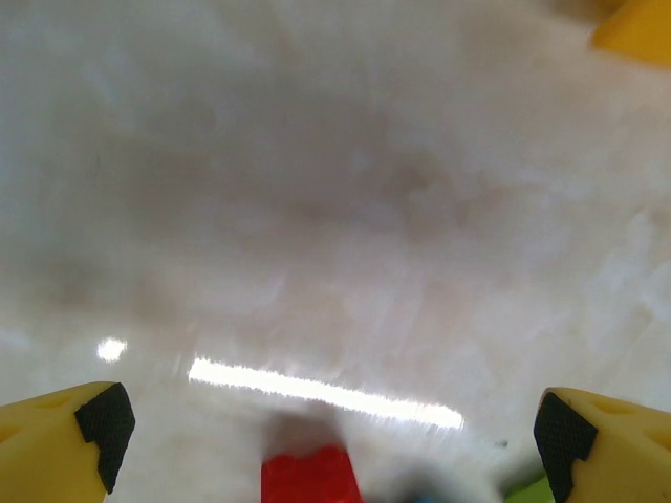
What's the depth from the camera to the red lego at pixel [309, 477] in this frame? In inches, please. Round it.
It's roughly 5 in from the lens.
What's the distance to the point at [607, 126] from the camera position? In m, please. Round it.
0.14 m, roughly.
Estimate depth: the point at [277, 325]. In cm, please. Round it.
It's about 14 cm away.
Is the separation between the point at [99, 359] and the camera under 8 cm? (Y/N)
N
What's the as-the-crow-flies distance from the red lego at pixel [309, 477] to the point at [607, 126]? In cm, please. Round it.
Looks like 15 cm.
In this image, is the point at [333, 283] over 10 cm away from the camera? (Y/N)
Y
